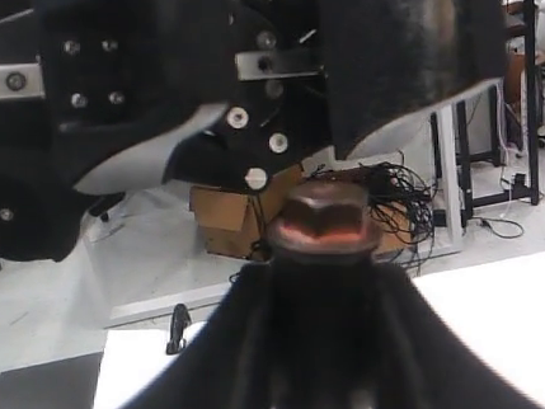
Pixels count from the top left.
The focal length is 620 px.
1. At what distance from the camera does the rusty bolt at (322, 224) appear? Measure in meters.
0.10m
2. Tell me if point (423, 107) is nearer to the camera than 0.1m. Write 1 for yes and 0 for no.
0
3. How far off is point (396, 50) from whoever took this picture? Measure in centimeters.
13cm
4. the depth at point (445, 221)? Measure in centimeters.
206cm
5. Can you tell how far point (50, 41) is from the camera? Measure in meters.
0.15m
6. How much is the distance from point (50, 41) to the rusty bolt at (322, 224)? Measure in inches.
4in
